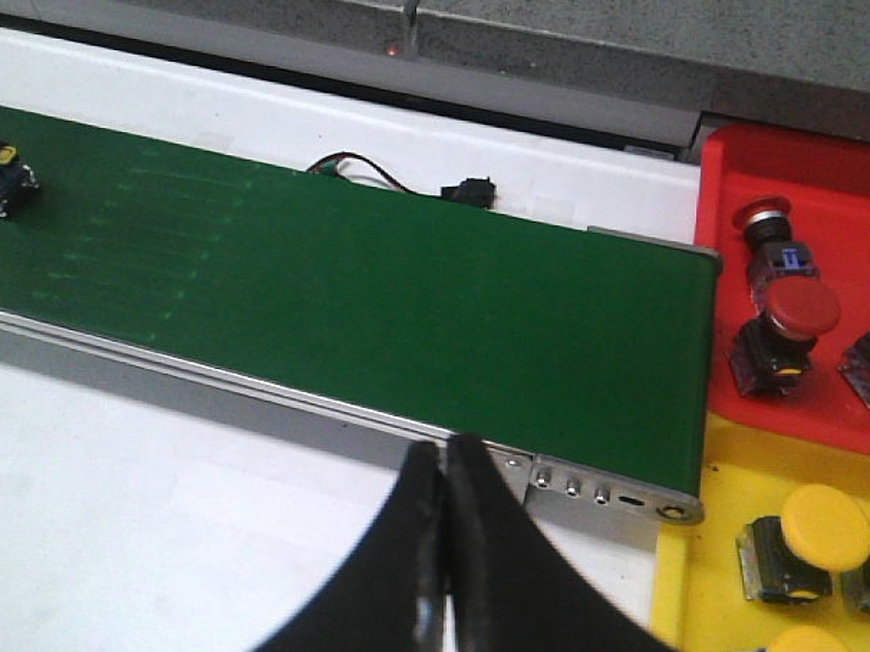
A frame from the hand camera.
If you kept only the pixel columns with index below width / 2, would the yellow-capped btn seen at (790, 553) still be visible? No
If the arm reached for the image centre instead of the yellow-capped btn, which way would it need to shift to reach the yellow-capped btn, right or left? Right
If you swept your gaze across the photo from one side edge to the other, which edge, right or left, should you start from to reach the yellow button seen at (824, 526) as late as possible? Left
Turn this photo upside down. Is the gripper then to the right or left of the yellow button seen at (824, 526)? Right
